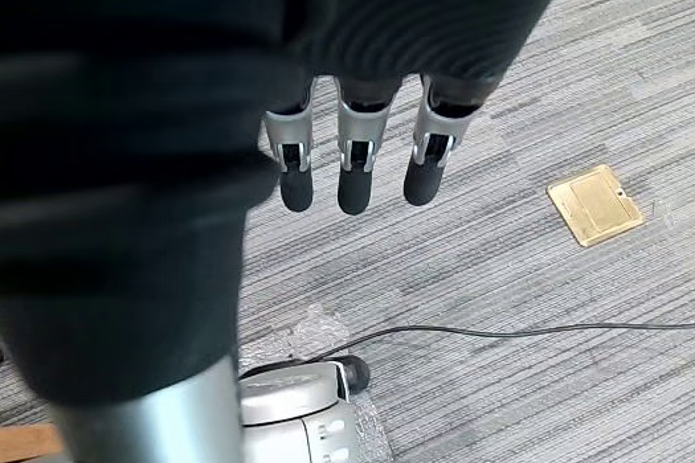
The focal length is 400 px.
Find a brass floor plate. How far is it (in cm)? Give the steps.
Pixel: (596, 204)
Opposite edges: (582, 175), (609, 237)
Size in pixels = √((609 − 582)² + (237 − 175)²) = 68 px
Physical size ≈ 12.0 cm
Depth = focal length × physical size ÷ size in pixels = 400 × 12.0 ÷ 68 = 70.6 cm
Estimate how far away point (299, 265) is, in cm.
70.2
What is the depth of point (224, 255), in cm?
10.4
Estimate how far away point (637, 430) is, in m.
0.612
